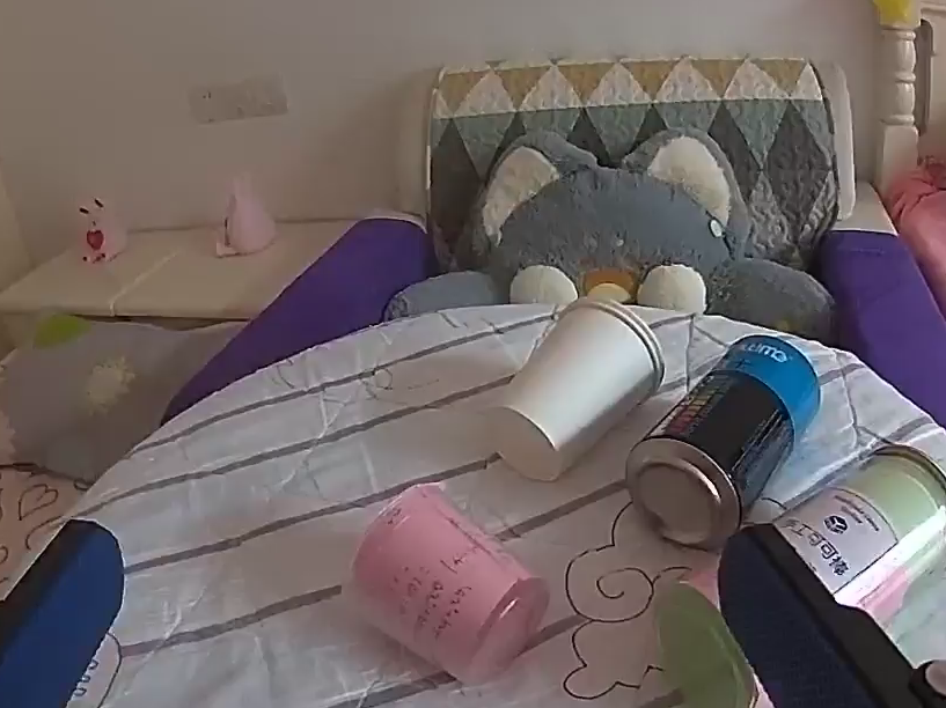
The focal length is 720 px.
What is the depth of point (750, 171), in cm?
97.2
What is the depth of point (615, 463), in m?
0.39
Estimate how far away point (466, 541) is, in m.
0.28
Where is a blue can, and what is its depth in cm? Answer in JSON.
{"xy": [709, 456], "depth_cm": 29.5}
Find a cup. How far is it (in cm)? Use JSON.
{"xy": [593, 367], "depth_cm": 38.1}
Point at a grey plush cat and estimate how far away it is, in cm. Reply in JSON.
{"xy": [658, 231], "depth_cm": 93.7}
